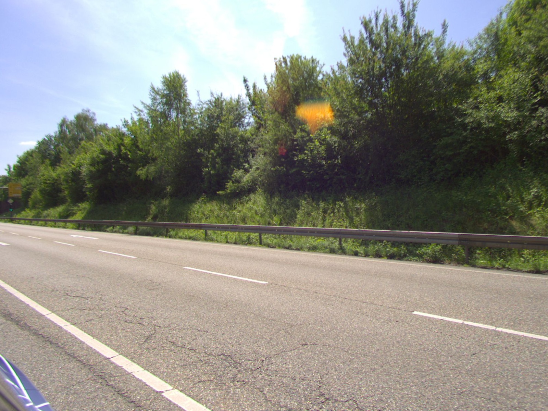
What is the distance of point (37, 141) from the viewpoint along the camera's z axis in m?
72.5

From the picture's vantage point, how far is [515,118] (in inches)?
465

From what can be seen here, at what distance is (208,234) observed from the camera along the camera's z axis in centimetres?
1757

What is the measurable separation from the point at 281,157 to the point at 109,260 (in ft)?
34.9

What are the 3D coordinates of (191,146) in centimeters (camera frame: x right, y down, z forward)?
(-612, -431, 2573)

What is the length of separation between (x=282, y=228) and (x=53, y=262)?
753cm

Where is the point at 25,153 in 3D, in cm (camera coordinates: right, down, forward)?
(-5480, -1103, 7730)

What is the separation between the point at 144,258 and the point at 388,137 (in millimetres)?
10990

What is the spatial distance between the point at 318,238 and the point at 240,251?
3.28 m

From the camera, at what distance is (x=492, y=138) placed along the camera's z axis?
12261 mm

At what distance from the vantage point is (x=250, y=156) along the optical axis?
24.3 metres

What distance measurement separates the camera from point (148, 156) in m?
26.3

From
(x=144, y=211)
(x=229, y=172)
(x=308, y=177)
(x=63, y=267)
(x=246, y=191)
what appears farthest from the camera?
(x=144, y=211)

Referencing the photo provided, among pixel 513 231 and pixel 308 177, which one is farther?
pixel 308 177

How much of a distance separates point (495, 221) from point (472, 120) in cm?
413

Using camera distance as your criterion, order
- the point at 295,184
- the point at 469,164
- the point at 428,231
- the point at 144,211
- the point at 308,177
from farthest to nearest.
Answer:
the point at 144,211 > the point at 295,184 > the point at 308,177 > the point at 469,164 > the point at 428,231

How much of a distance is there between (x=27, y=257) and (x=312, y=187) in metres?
12.0

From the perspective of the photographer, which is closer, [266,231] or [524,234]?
[524,234]

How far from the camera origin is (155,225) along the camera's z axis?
20.8 metres

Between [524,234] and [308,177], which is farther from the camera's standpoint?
[308,177]

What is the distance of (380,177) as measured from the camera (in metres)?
15.2

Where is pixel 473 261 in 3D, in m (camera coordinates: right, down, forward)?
(5.32, 1.46, 8.94)

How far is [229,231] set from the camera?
15735 millimetres
